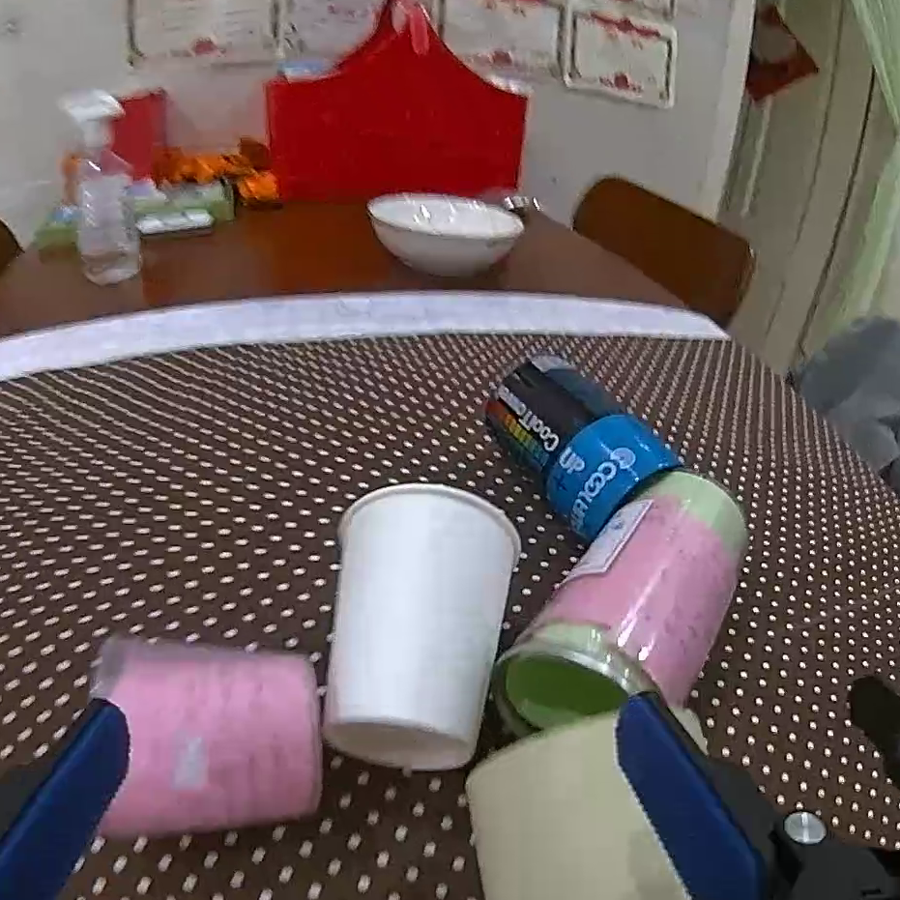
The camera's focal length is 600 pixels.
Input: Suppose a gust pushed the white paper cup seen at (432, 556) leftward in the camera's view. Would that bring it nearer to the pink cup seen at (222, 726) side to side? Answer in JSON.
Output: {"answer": "yes"}
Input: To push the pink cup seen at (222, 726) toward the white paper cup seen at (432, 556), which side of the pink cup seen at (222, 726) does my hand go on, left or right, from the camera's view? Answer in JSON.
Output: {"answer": "left"}
